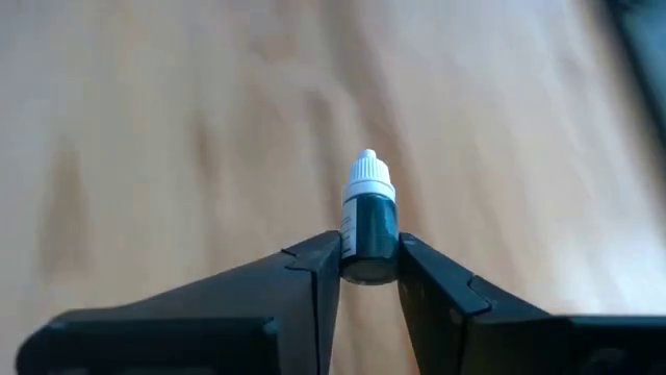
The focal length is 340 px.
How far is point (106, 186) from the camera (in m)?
0.251
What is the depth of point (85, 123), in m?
0.259
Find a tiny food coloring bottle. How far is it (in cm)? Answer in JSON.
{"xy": [372, 221], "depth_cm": 10.2}
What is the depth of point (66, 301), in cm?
22.8
